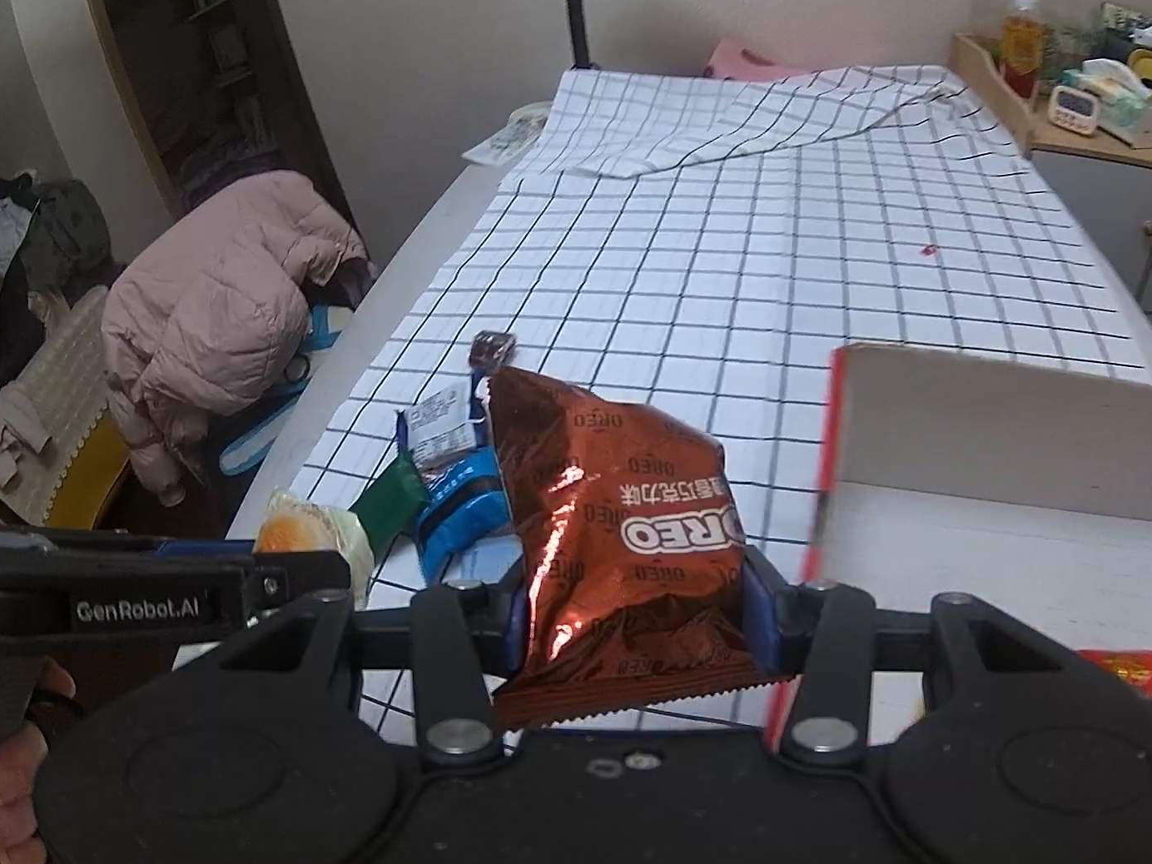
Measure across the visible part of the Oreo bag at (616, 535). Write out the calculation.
True size ~ 4.7 cm
Edges: (522, 547), (739, 521)
Apparent size = sqrt((739 - 522)**2 + (547 - 521)**2) = 219 px
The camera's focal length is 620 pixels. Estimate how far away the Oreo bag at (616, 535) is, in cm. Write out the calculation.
Depth = focal length * true size / apparent size = 620 * 4.7 / 219 = 13.3 cm
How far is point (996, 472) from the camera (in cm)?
33.6
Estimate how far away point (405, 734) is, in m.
0.298
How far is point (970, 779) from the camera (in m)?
0.046
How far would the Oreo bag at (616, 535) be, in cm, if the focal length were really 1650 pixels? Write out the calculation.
Depth = focal length * true size / apparent size = 1650 * 4.7 / 219 = 35.4 cm
